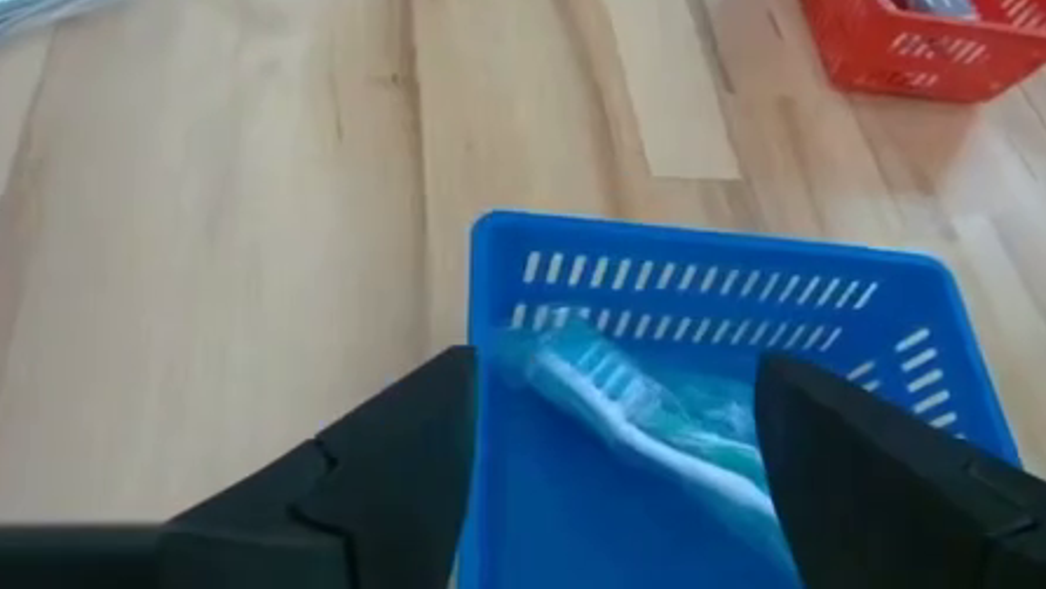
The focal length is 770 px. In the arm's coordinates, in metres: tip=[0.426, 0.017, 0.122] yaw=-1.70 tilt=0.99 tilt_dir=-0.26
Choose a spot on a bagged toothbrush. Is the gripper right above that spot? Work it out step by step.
Bagged toothbrush: at (643, 421)
Where the gripper would land: (507, 578)
Error right in the picture ≈ 0.032 m
Error up in the picture ≈ 0.035 m
Picture right, in the arm's axes = (cos(yaw), sin(yaw)) = (cos(-1.70), sin(-1.70)) = (-0.129, -0.992)
Picture up, in the arm's axes = (-sin(yaw), cos(yaw)) = (0.992, -0.129)
Move = error right · picture right + error up · picture up = 0.032 · (-0.129, -0.992) + 0.035 · (0.992, -0.129) = (0.031, -0.036) m
Target = tip + move = (0.426, 0.017) + (0.031, -0.036) = (0.457, -0.019) m
Distance to move = √(0.031² + (-0.036)²) = 0.048 m
Lined up (within 0.02 m)? 0.048 ≥ 0.02, so no
